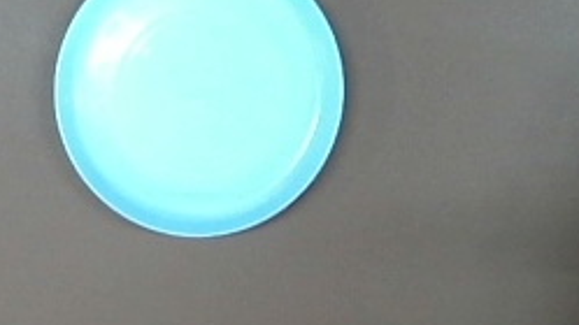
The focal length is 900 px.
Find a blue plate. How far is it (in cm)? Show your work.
Location: (198, 94)
Opposite edges: (54, 91), (345, 91)
Apparent span = 345 - 54 = 291 px
Physical span ≈ 18.8 cm
Distance = focal length * physical span / apparent span = 900 * 18.8 / 291 = 58.1 cm
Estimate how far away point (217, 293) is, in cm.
62.0
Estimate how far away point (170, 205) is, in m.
0.606
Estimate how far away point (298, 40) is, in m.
0.579
